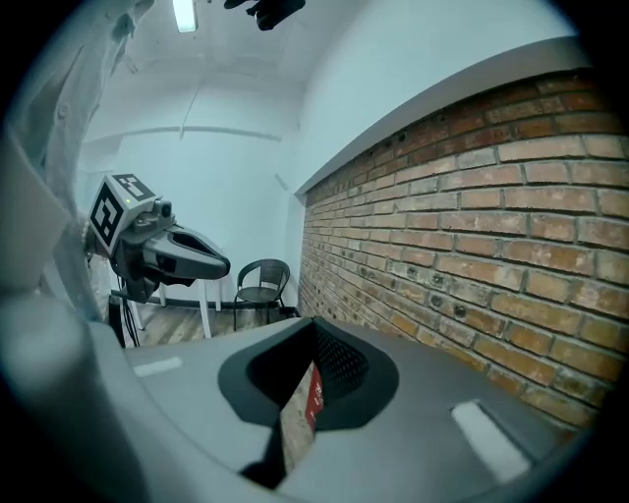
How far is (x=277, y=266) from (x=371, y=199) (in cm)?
121.8

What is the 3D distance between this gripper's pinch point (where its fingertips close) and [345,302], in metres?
0.766

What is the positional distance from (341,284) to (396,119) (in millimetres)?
832

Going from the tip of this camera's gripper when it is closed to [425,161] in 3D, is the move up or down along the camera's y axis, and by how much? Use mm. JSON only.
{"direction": "up", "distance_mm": 340}

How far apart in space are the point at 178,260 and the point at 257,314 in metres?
1.748

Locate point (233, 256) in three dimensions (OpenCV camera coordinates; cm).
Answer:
(-90.8, 13.0, 152.0)

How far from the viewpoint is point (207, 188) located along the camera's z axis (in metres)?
1.364

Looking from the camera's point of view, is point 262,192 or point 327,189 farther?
point 262,192

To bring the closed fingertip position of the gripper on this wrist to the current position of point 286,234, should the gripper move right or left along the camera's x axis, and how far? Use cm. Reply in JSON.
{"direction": "left", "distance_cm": 31.5}

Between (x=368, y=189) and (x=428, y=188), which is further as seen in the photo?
(x=368, y=189)

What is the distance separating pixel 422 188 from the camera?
420 millimetres

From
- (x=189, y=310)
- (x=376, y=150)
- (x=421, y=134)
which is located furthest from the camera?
(x=189, y=310)

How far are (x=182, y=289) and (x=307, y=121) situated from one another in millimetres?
2354

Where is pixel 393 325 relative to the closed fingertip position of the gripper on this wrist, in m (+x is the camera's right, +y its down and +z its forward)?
(0.304, 0.253, 0.377)

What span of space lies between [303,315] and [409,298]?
127.7cm

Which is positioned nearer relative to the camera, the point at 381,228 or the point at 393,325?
the point at 393,325

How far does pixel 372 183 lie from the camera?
0.653m

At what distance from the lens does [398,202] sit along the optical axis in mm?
515

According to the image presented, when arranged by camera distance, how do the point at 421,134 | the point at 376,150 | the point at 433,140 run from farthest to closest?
the point at 376,150
the point at 421,134
the point at 433,140

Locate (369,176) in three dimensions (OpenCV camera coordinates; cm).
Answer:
(26.9, -34.5, 67.8)

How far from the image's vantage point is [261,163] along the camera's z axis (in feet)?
4.996

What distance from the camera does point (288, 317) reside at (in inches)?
63.75

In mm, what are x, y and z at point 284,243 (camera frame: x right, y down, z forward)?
(-350, -24, 1663)

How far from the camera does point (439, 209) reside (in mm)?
365

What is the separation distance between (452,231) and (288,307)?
173.7 centimetres

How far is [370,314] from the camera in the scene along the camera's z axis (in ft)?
1.998

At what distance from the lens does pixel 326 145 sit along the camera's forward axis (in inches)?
31.89
